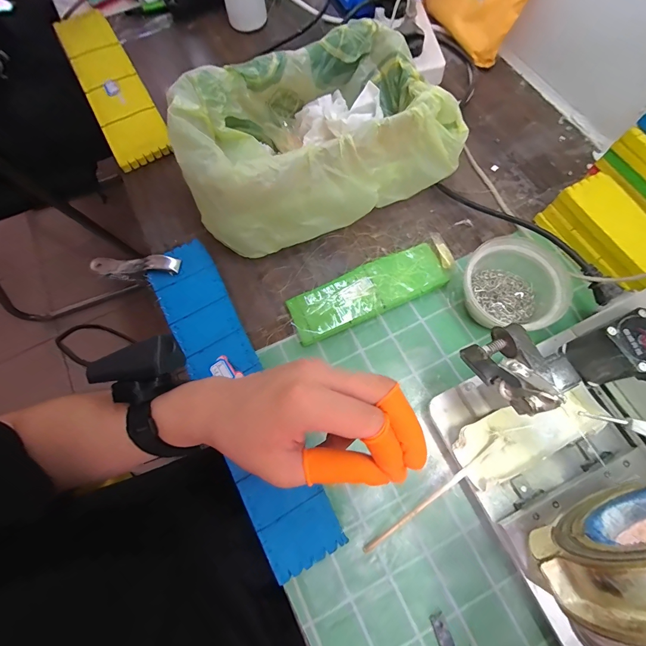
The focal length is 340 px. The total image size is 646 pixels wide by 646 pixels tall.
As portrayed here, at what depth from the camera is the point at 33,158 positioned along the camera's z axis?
0.735m

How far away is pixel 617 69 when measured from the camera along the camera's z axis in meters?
0.417

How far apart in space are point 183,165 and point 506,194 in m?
0.384

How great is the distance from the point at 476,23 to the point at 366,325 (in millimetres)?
478

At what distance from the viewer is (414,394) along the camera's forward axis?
1.149 ft

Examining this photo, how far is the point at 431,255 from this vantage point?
1.281 ft

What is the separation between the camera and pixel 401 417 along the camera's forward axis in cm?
20.9

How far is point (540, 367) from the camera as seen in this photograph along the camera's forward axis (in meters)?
0.225

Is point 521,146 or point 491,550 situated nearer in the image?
point 491,550

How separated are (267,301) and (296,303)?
0.121 feet

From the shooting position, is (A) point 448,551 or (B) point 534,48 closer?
(A) point 448,551

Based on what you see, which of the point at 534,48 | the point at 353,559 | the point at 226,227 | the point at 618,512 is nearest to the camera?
the point at 618,512

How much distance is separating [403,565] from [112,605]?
256 mm

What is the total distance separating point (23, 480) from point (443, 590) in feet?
1.239

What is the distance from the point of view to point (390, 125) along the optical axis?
345 mm

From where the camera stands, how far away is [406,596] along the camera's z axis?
0.962ft

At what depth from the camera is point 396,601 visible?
292mm

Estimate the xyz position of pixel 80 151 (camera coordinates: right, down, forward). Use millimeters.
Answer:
(-584, -413, 823)

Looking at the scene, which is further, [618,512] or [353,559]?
[353,559]

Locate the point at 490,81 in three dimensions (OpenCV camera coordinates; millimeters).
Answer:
(244, -352, 498)

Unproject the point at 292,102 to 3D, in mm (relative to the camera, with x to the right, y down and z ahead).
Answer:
(-36, -261, 404)

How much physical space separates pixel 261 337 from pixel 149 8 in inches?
23.47

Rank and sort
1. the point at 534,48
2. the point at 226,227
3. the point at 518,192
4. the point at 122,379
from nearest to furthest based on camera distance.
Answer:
the point at 122,379, the point at 226,227, the point at 518,192, the point at 534,48
